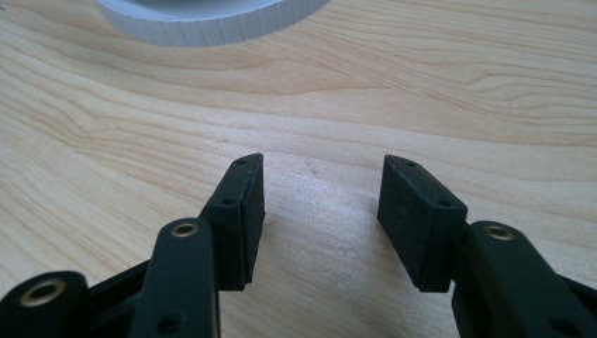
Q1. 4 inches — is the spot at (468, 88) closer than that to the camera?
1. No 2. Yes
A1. 1.

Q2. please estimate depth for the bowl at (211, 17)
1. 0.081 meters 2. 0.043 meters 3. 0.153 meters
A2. 3.

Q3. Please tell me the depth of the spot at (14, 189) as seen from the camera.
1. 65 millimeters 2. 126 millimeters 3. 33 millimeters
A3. 2.

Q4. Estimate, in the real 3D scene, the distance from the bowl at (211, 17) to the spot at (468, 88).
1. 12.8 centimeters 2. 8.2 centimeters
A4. 1.

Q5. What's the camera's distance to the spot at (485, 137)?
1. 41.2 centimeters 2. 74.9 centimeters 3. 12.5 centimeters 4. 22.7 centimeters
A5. 3.

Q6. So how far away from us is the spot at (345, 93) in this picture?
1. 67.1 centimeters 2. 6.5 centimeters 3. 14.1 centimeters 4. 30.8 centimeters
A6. 3.

